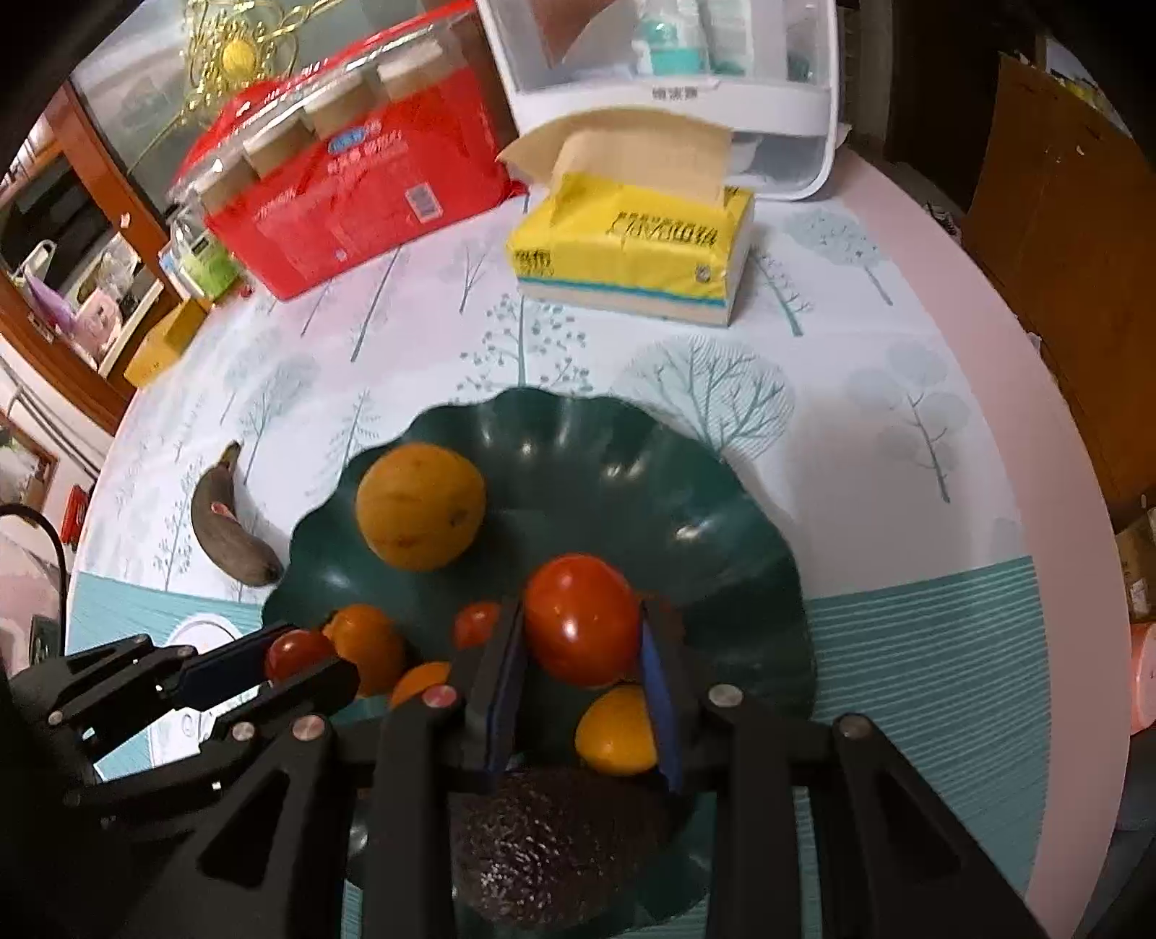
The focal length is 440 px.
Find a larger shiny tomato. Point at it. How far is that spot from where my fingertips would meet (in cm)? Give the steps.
Where the fingertips would meet: at (583, 618), depth ~ 12.9 cm
Larger shiny tomato: at (582, 618), depth ~ 10.3 cm
Forward = object depth - fingertip depth = 10.3 - 12.9 = -2.6 cm
Right of the fingertips ~ 0.0 cm
Down from the fingertips ~ -0.8 cm
Distance = sqrt(forward**2 + right**2 + down**2) = sqrt((-2.6)**2 + 0.0**2 + (-0.8)**2) = 2.7 cm
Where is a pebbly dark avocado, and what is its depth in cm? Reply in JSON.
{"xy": [550, 846], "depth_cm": 9.2}
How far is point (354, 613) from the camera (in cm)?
15.6
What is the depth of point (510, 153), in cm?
18.4
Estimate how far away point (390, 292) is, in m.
0.312
